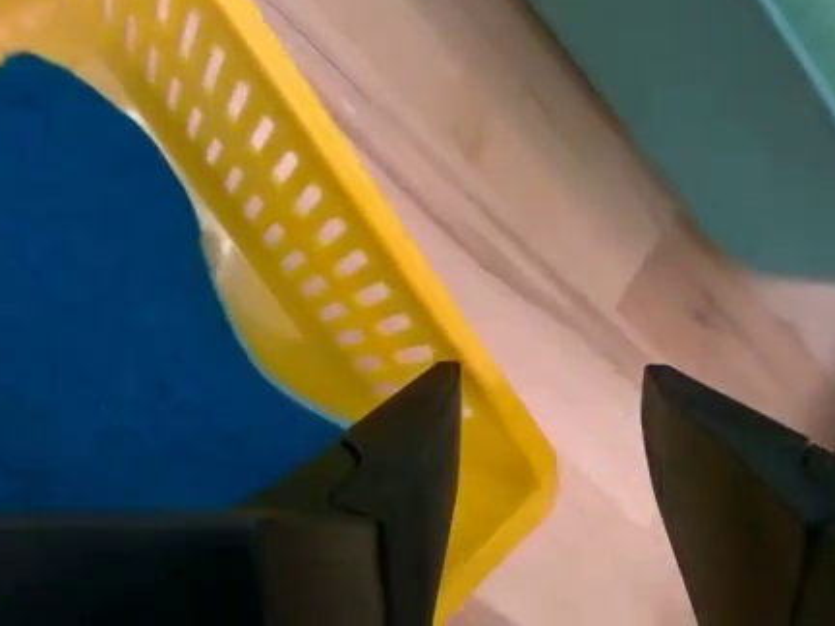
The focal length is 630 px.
[INFO] finger-to-small yellow basket at (x=321, y=261) gap (centimetres): 5.6
[INFO] gripper-frame in-plane fingertip move to the blue sponge at (x=33, y=298) (centimetres): left: 10.3 / up: 0.9
[INFO] the blue sponge at (x=33, y=298) depth along approach from fingertips (centimetres): 2.0
